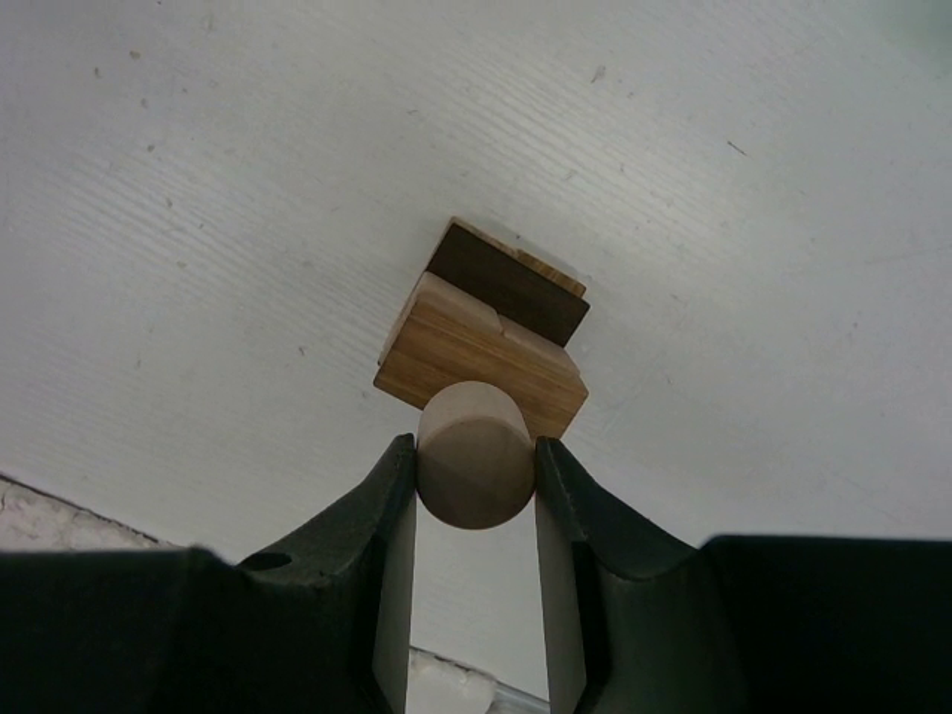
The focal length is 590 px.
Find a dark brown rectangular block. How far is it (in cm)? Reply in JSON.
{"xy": [467, 261], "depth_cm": 20.7}
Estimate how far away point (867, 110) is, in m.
0.228
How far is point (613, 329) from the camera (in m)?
0.249
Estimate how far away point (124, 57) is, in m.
0.207
